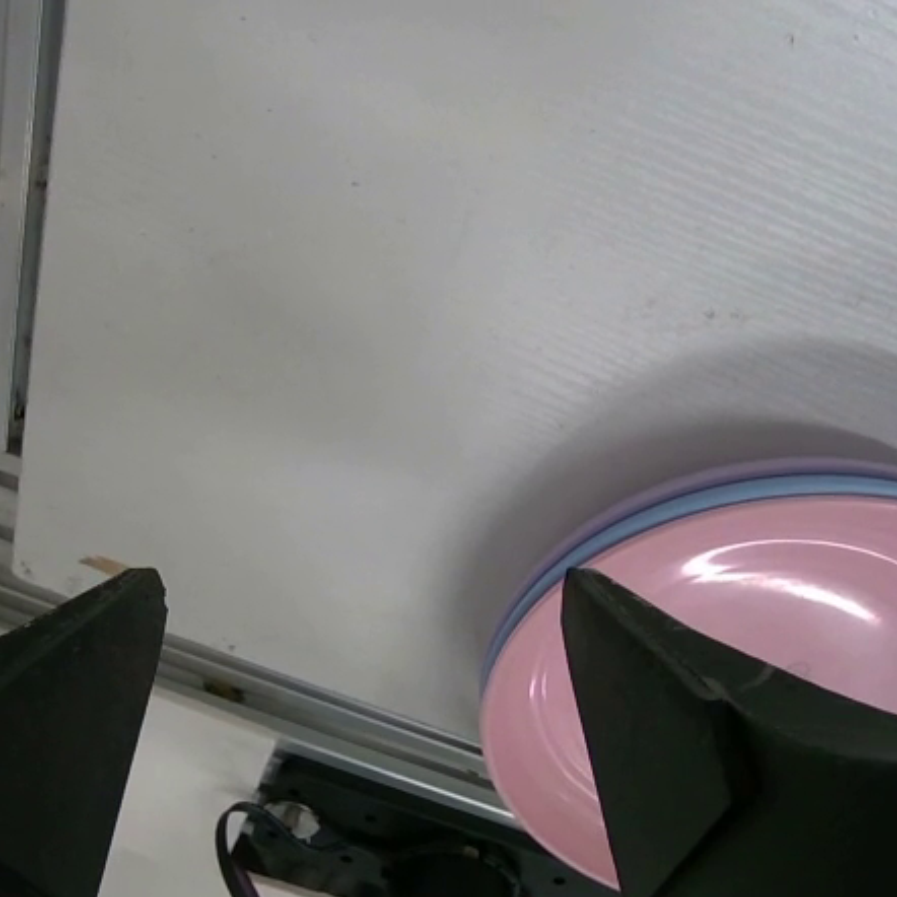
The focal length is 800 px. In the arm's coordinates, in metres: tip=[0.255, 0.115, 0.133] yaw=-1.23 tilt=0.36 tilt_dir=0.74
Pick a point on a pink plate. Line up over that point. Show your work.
Pink plate: at (893, 603)
Where the gripper would land: (423, 351)
Gap right in the picture ≈ 0.161 m
Gap up in the picture ≈ -0.076 m
Picture right, in the arm's axes = (cos(yaw), sin(yaw)) = (cos(-1.23), sin(-1.23)) = (0.334, -0.942)
Picture up, in the arm's axes = (-sin(yaw), cos(yaw)) = (0.942, 0.334)
Move = gap right × picture right + gap up × picture up = 0.161 × (0.334, -0.942) + (-0.076) × (0.942, 0.334) = (-0.018, -0.177) m
Target = tip + move = (0.255, 0.115) + (-0.018, -0.177) = (0.237, -0.062) m
Length of the move = √((-0.018)² + (-0.177)²) = 0.178 m
Lined up before the move (within 0.02 m)? 0.178 ≥ 0.02, so no
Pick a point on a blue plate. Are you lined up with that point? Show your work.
Blue plate: at (802, 486)
Where the gripper would land: (423, 351)
Gap right in the picture ≈ 0.111 m
Gap up in the picture ≈ -0.022 m
Picture right, in the arm's axes = (cos(yaw), sin(yaw)) = (cos(-1.23), sin(-1.23)) = (0.334, -0.942)
Picture up, in the arm's axes = (-sin(yaw), cos(yaw)) = (0.942, 0.334)
Move = gap right × picture right + gap up × picture up = 0.111 × (0.334, -0.942) + (-0.022) × (0.942, 0.334) = (0.016, -0.112) m
Target = tip + move = (0.255, 0.115) + (0.016, -0.112) = (0.271, 0.003) m
Length of the move = √(0.016² + (-0.112)²) = 0.113 m
Lined up (within 0.02 m)? 0.113 ≥ 0.02, so no
